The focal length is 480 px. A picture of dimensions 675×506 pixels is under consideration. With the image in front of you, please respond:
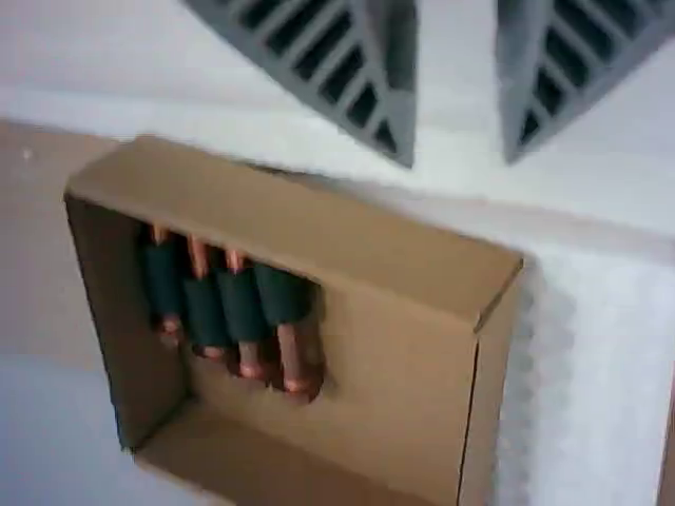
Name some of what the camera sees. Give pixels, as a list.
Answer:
- box (317, 254)

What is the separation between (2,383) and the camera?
0.230 m
